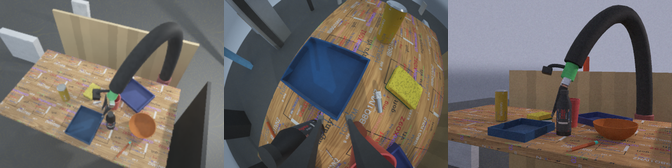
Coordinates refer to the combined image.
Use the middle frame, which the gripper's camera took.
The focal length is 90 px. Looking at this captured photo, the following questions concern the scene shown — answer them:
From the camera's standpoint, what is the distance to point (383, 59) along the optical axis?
0.21 meters

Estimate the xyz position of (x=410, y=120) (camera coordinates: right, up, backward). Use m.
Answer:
(0.208, -0.101, -0.164)

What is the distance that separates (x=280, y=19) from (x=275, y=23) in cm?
9.3

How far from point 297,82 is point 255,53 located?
200.1cm

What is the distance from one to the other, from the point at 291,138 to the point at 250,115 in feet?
5.61

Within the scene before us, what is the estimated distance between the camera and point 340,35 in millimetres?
250

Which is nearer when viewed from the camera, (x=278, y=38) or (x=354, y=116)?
(x=354, y=116)

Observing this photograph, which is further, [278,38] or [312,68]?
[278,38]

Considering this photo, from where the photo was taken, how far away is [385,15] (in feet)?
0.45

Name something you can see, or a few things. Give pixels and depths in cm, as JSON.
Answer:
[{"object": "pencil", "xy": [270, 128], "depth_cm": 19.9}, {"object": "tray", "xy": [325, 75], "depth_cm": 22.0}, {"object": "sponge", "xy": [404, 88], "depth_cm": 16.3}, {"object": "bottle", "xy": [286, 143], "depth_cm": 7.4}, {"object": "cylinder", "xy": [361, 128], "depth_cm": 13.3}, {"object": "battery", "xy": [379, 102], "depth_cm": 17.8}]

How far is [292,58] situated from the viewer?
1.00 m

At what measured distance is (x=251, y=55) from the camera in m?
1.26

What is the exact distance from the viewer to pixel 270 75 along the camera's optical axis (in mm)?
1003

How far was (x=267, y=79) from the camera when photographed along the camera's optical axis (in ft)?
3.26

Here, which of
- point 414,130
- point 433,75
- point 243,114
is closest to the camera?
point 414,130

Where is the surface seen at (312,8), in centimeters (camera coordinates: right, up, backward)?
(-45.3, 147.4, -121.4)

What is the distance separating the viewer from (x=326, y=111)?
179 mm

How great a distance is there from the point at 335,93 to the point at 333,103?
2.6 cm
